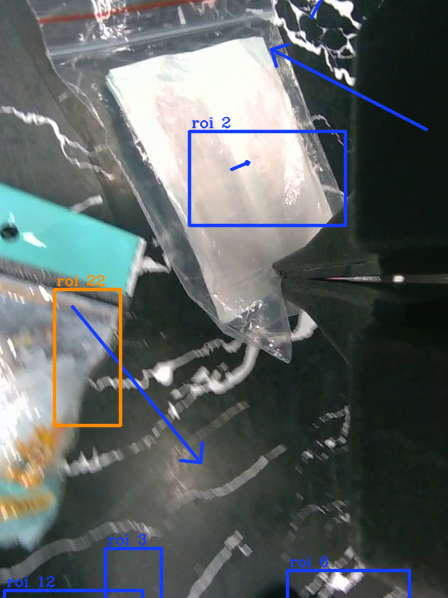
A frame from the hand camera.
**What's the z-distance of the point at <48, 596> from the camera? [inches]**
The point at <48, 596> appears at a camera distance of 5.4 inches.

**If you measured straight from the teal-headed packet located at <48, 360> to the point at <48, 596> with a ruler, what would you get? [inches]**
A string stretched from the teal-headed packet located at <48, 360> to the point at <48, 596> would measure 3.2 inches.

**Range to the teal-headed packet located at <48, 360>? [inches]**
The camera sees the teal-headed packet located at <48, 360> at a depth of 4.6 inches.

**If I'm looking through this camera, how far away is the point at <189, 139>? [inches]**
From where the picture was taken, the point at <189, 139> is about 5.3 inches away.

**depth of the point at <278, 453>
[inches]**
The distance from the camera to the point at <278, 453> is 7.0 inches.

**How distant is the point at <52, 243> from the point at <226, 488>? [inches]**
The distance separating the point at <226, 488> and the point at <52, 243> is roughly 4.5 inches.

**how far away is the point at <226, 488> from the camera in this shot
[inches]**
The camera sees the point at <226, 488> at a depth of 6.5 inches.

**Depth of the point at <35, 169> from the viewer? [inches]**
Measured from the camera, the point at <35, 169> is 4.6 inches away.

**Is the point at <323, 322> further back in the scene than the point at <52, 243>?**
nope

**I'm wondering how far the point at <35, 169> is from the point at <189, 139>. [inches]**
The Euclidean distance from the point at <189, 139> to the point at <35, 169> measures 2.0 inches.

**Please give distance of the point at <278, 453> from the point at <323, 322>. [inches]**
The segment joining the point at <278, 453> and the point at <323, 322> has a length of 4.0 inches.

